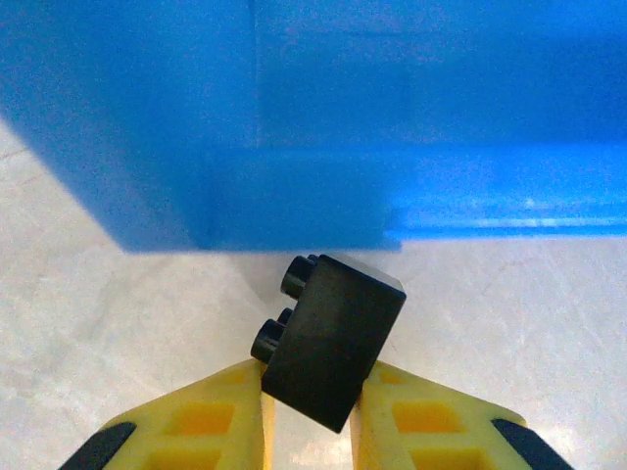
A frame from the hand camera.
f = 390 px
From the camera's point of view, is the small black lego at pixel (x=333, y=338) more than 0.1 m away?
no
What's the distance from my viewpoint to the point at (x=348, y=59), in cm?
10.6 cm
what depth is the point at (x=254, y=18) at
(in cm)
10.5 cm
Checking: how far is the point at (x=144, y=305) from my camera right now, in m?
0.112 m
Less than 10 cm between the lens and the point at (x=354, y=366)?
yes
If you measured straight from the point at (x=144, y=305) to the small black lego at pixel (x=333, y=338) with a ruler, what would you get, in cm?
6.4 cm
